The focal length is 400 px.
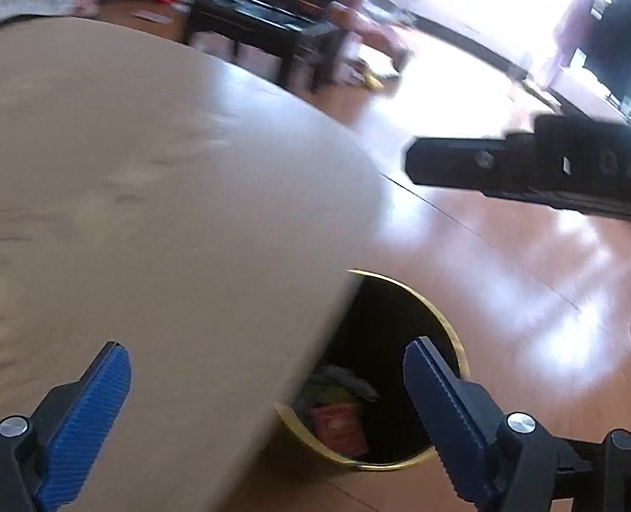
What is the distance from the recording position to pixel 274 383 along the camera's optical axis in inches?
7.10

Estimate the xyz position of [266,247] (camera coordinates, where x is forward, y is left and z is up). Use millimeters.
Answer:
(232, 29, 5)

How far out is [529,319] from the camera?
0.922 meters

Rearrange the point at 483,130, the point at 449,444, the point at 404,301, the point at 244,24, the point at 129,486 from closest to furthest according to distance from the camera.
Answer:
the point at 449,444 < the point at 129,486 < the point at 404,301 < the point at 244,24 < the point at 483,130

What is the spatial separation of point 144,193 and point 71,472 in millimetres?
196

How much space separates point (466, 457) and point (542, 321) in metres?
1.042

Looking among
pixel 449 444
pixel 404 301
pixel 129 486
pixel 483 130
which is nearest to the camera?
pixel 449 444

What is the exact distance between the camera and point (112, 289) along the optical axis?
0.601 ft

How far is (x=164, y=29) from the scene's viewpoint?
1.460m

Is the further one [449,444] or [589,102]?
[589,102]

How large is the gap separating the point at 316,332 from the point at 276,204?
93 mm

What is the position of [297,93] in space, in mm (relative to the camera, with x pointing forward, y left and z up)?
(1320, 53, 567)

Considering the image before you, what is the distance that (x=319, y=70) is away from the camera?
130.1 centimetres

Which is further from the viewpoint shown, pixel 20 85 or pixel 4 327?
pixel 20 85

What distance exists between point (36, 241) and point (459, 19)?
333.0 cm

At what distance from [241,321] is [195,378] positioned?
39mm

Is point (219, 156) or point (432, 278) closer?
point (219, 156)

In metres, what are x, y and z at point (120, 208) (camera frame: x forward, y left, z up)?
(0.217, 0.116, 0.028)

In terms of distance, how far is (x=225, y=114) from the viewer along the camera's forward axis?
0.313m

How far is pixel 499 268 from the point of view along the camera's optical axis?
1.017 m

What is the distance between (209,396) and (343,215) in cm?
15.2

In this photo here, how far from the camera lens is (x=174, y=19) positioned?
1568mm

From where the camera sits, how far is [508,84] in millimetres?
2508
